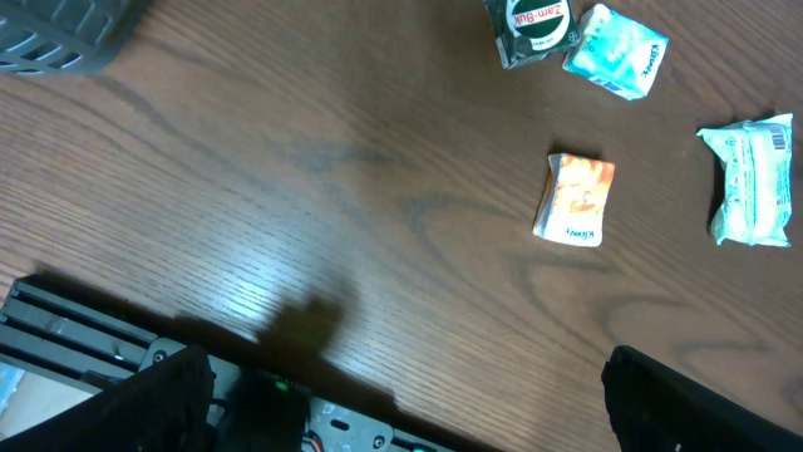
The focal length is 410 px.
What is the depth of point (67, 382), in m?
0.285
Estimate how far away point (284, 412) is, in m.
0.314
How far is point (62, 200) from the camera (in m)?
0.304
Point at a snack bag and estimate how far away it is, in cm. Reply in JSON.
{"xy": [581, 177], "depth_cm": 33.6}
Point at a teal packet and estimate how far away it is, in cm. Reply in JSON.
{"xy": [617, 55], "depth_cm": 33.7}
